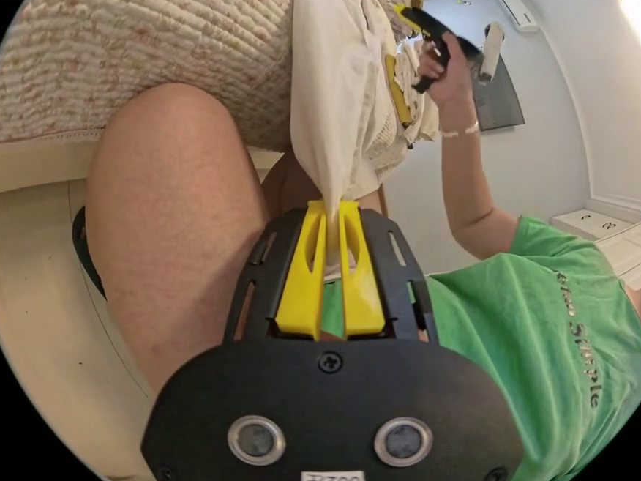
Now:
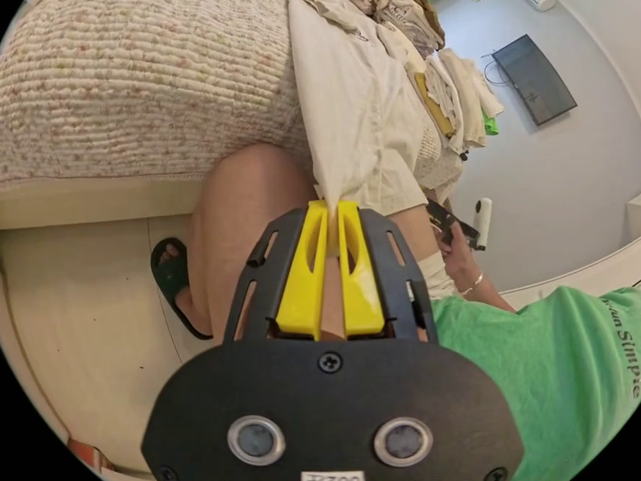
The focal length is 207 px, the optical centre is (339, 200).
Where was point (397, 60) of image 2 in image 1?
[377, 37]
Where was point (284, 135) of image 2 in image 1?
[249, 91]
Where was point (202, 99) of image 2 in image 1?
[157, 24]
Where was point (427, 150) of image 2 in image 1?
[385, 135]
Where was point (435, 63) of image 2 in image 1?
[410, 51]
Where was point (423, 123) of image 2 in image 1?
[387, 107]
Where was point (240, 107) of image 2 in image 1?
[206, 46]
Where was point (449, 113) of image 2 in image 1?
[411, 103]
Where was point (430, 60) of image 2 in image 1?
[405, 46]
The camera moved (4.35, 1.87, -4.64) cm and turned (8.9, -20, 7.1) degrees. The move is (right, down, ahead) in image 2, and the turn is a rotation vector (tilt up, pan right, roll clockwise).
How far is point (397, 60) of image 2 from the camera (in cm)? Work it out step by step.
Match in image 1: (377, 37)
Lens distortion: too large to triangulate
Depth ≈ 52.6 cm
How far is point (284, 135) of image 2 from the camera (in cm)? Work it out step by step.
Match in image 1: (249, 91)
Lens distortion: too large to triangulate
Depth ≈ 26.5 cm
